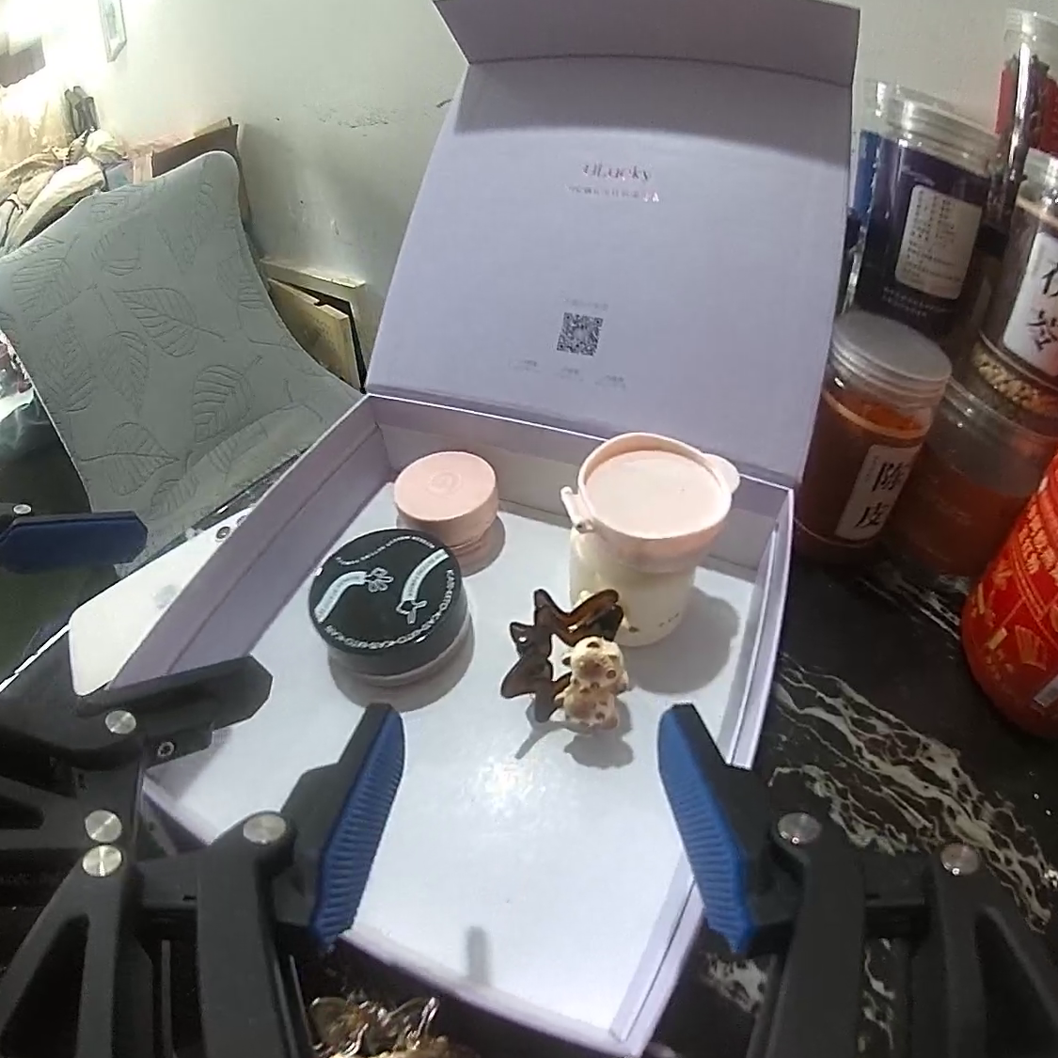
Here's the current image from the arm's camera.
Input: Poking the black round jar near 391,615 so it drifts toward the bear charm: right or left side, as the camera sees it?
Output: left
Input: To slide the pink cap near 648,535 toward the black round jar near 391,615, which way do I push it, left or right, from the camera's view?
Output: left
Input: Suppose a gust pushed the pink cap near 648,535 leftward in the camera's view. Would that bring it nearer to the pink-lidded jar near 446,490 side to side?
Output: yes
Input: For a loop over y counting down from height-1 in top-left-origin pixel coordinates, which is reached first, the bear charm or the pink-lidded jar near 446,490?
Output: the bear charm
